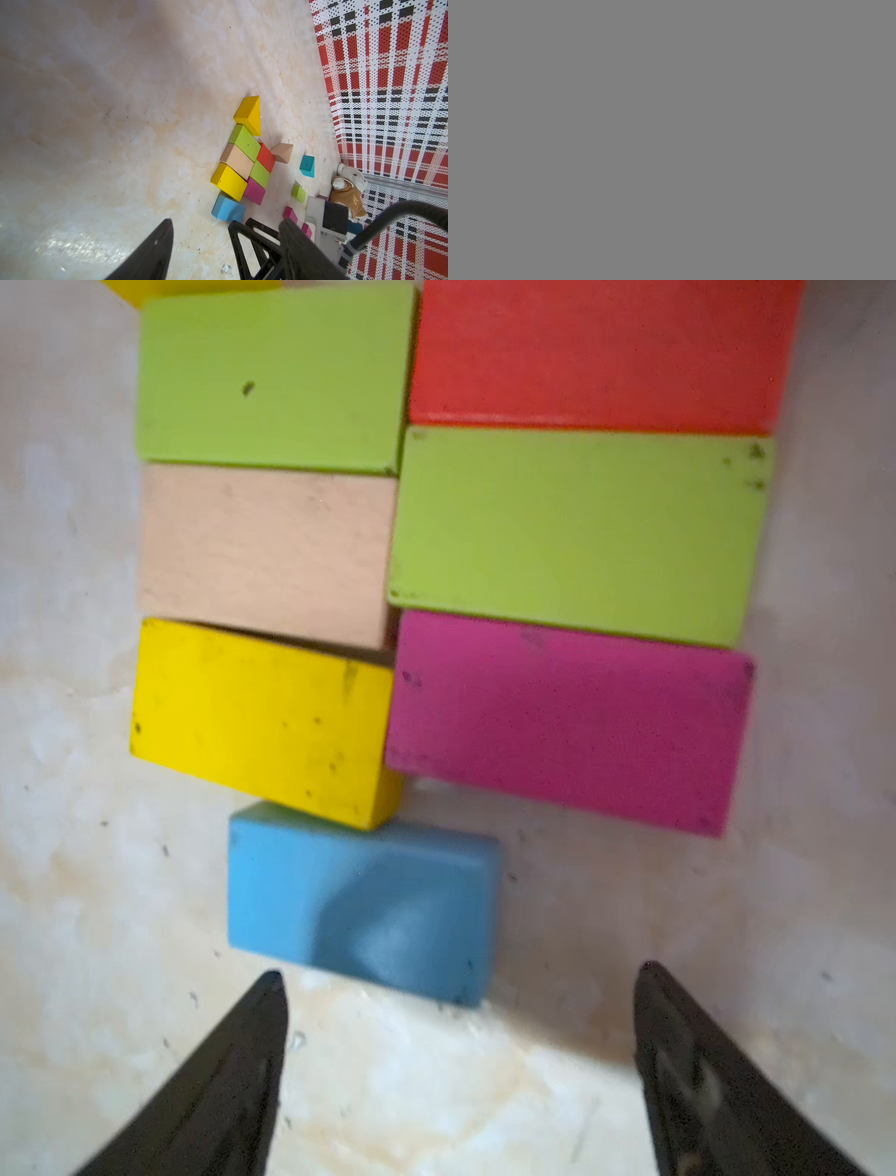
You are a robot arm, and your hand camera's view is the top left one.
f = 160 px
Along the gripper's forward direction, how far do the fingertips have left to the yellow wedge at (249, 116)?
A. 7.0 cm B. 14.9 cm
B
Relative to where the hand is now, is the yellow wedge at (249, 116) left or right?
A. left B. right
B
